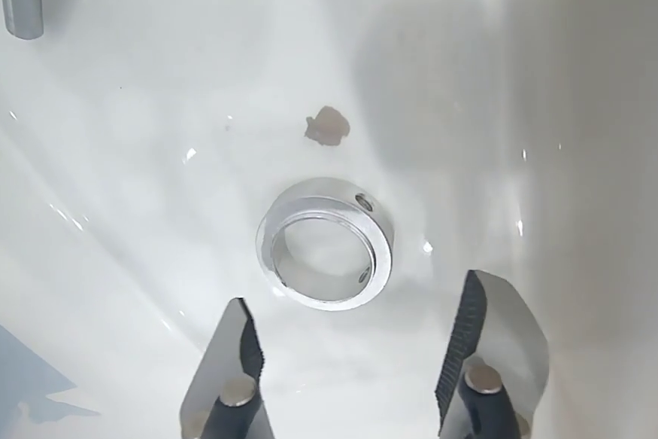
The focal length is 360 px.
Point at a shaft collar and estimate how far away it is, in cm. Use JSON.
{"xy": [328, 196], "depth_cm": 13.1}
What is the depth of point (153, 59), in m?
0.111
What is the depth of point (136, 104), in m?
0.120
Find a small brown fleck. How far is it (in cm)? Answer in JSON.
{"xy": [327, 127], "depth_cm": 11.9}
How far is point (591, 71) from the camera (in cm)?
9.7
